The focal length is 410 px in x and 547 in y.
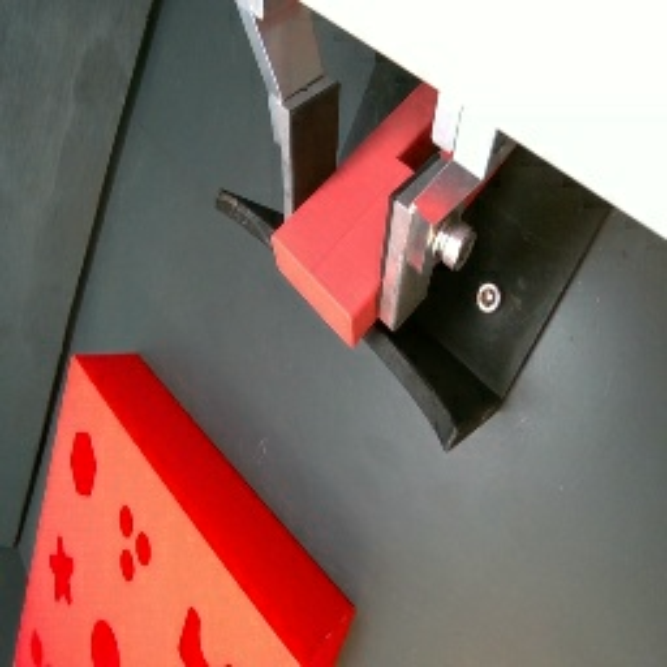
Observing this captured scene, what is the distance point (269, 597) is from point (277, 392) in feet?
0.29

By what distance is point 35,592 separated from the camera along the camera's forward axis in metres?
0.32

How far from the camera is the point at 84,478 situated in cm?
29.4

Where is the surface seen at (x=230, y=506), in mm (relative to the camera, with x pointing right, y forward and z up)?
(-56, 241, -76)

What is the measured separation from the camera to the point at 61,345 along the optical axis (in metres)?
0.39

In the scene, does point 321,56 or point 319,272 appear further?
point 321,56

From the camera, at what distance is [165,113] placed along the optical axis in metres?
0.31

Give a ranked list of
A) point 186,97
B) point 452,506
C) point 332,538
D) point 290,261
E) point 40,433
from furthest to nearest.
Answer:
point 40,433
point 186,97
point 332,538
point 452,506
point 290,261

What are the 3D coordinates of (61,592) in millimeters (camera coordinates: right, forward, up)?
(-200, 305, -145)

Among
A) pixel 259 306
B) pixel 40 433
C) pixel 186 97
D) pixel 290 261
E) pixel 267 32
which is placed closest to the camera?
pixel 267 32

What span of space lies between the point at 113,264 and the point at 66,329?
80mm

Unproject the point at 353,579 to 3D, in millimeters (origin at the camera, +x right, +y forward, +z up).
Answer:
(15, 221, -99)

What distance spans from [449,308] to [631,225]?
72 millimetres

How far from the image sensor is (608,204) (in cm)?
15.4

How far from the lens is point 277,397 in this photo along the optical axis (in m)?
0.25

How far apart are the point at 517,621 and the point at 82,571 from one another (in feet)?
0.90

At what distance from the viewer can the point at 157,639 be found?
234 mm

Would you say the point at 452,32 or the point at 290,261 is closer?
the point at 452,32

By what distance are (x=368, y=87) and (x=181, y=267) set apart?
169 millimetres

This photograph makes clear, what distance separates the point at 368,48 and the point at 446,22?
0.523ft

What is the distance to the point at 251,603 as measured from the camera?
0.20 meters

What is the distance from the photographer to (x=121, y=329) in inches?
13.58

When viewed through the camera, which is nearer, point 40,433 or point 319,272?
point 319,272
